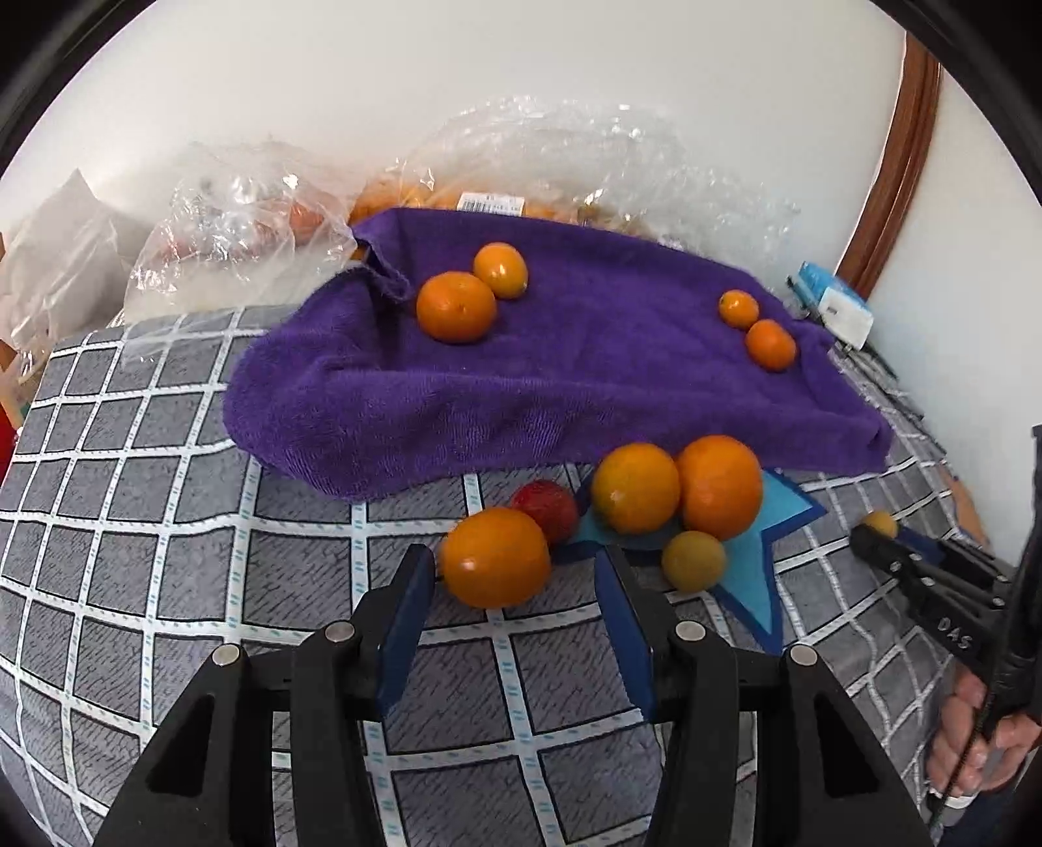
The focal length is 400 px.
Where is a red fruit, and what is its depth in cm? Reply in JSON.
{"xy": [548, 509], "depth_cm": 13.0}
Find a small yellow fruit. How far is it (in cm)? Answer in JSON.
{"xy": [694, 561], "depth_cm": 12.6}
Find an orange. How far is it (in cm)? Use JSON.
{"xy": [495, 558], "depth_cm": 11.0}
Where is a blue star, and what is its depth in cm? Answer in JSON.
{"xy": [762, 554], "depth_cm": 15.3}
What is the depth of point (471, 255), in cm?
26.0
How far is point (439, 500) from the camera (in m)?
0.144
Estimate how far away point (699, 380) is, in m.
0.219
